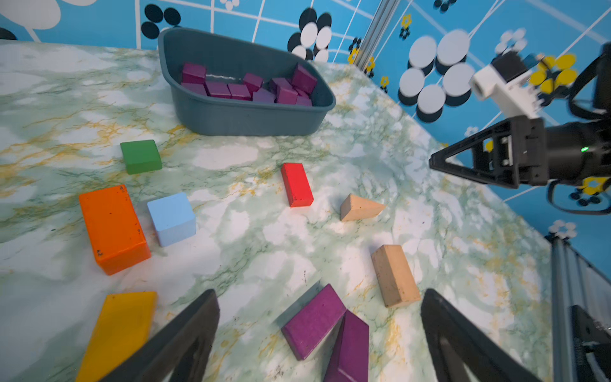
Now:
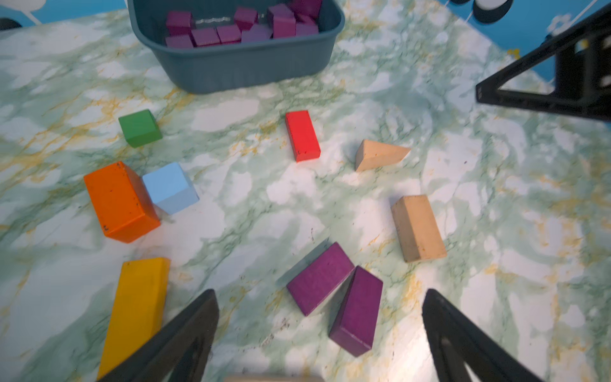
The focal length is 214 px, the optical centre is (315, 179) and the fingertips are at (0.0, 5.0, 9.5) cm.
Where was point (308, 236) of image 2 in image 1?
[301, 278]
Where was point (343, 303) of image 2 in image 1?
[336, 346]
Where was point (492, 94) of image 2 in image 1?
[442, 161]
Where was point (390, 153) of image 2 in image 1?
[371, 207]
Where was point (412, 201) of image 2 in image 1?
[390, 249]
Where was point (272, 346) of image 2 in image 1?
out of view
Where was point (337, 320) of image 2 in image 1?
[332, 364]
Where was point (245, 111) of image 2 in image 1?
[245, 156]
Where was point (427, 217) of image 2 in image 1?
[403, 264]
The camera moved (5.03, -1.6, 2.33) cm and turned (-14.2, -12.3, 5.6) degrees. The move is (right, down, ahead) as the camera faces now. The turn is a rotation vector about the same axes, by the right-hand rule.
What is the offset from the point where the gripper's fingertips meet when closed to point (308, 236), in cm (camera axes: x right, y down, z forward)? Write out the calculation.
In image 1: (301, 278)
Lens distortion: small
With the camera's turn undone = (301, 278) rotated by (14.2, 12.3, -5.6) degrees = (353, 219)
Shift in x = 353 - 308 = 45 px
Pixels from centre = 353 - 315 = 38 px
Depth = (focal length * move right - pixels from centre * move ahead) / shift = (214 * 5.03 - 38 * 2.33) / 45 = (1076.42 - 88.54) / 45 = 987.88 / 45 = 22.0 cm
Right of the camera ≈ -0.7 cm
Down from the camera ≈ 5.5 cm
Offset = (right, down, depth) - fingertips = (-0.7, 5.5, 22.0) - (0.0, 5.0, 9.5) = (-0.7, 0.5, 12.5) cm
Would the fingertips close on that exact spot? no
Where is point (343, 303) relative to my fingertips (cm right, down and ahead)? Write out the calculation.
In image 1: (336, 346)
Lens distortion: small
With the camera's turn undone = (336, 346) rotated by (14.2, 12.3, -5.6) degrees = (390, 274)
Shift in x = 390 - 343 = 47 px
Pixels from centre = 390 - 315 = 75 px
Depth = (focal length * move right - pixels from centre * move ahead) / shift = (214 * 5.03 - 75 * 2.33) / 47 = (1076.42 - 174.75) / 47 = 901.67 / 47 = 19.2 cm
Right of the camera ≈ 2.5 cm
Down from the camera ≈ 10.4 cm
Offset = (right, down, depth) - fingertips = (2.5, 10.4, 19.2) - (0.0, 5.0, 9.5) = (2.5, 5.4, 9.7) cm
Would the fingertips close on that exact spot? no
